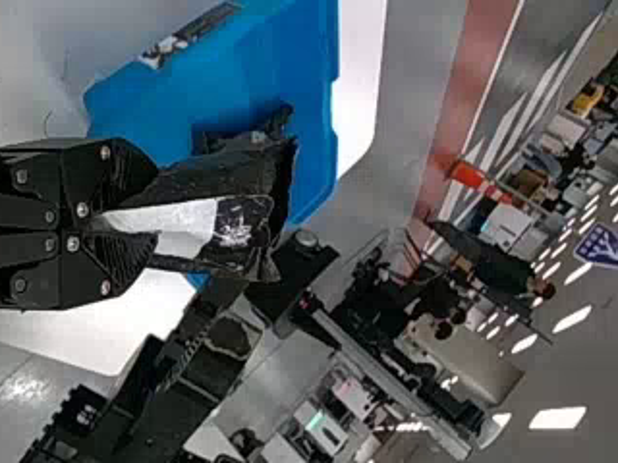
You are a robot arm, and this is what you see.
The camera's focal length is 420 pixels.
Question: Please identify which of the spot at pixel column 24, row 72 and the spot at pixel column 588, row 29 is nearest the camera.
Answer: the spot at pixel column 24, row 72

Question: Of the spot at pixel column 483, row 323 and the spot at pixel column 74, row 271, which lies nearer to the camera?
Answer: the spot at pixel column 74, row 271

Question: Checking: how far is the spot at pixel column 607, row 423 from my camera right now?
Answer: 378 centimetres

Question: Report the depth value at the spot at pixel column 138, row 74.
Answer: 30 centimetres

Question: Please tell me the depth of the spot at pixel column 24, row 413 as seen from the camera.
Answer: 182 centimetres

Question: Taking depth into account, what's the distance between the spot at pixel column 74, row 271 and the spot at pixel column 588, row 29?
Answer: 713 centimetres

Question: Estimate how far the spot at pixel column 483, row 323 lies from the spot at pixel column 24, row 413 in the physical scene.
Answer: 802 centimetres

